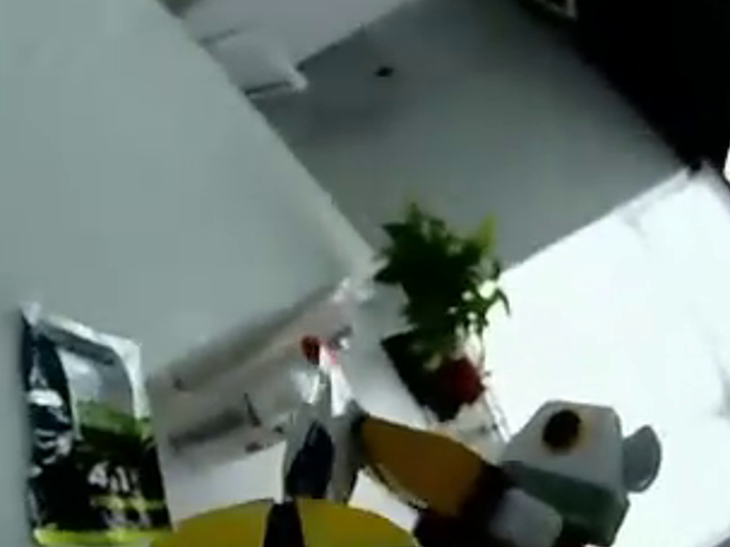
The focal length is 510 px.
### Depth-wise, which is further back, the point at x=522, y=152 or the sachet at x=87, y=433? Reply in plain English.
Looking at the point at x=522, y=152 and the sachet at x=87, y=433, the one further back is the point at x=522, y=152.

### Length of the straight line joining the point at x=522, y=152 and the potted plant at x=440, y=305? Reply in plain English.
The vector from the point at x=522, y=152 to the potted plant at x=440, y=305 has a length of 1.981 m.

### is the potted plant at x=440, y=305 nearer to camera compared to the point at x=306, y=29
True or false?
true

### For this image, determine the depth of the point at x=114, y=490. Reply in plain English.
The distance between the lens and the point at x=114, y=490 is 0.275 m.

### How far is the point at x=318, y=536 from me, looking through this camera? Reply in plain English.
The distance from the camera to the point at x=318, y=536 comes out to 0.094 m.

